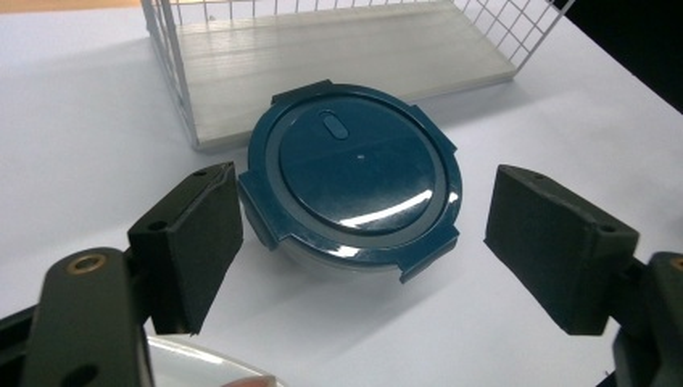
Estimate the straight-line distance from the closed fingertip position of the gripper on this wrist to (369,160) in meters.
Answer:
0.13

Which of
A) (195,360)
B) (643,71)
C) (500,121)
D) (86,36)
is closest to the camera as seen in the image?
(195,360)

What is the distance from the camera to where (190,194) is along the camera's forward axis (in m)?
0.09

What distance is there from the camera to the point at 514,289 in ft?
0.94

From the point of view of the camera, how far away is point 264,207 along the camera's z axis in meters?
0.20

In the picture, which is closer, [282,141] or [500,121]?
[282,141]

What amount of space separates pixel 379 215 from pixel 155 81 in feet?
0.82

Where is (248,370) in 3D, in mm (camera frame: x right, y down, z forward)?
(-57, 108, 213)

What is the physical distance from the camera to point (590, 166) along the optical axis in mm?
392

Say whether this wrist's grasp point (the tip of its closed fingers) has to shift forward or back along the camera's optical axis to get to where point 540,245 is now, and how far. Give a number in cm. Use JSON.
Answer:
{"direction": "back", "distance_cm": 2.1}

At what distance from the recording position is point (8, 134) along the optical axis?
0.860 feet

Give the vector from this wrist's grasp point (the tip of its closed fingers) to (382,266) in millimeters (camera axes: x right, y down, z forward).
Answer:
(19, 46, 92)

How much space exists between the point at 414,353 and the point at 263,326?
0.345 ft

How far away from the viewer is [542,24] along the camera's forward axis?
552 mm

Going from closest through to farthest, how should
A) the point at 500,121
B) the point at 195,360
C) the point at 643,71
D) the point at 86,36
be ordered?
the point at 195,360 < the point at 86,36 < the point at 500,121 < the point at 643,71

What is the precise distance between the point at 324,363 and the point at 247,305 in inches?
2.50

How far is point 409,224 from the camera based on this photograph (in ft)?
0.71

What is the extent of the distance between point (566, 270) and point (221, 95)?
30.1cm

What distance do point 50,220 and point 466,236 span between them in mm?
315

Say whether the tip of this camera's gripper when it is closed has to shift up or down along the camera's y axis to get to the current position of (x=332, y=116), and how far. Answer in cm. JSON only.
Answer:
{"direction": "up", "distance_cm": 5.0}

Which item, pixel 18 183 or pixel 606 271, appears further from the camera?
pixel 18 183

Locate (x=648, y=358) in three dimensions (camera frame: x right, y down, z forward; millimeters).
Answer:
(57, 31, 65)

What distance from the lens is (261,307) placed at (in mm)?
236

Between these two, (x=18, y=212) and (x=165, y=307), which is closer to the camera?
(x=165, y=307)

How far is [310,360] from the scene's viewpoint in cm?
22.4

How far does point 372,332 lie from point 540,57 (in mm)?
468

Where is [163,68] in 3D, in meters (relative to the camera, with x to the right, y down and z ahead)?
(-0.168, -0.118, 0.328)
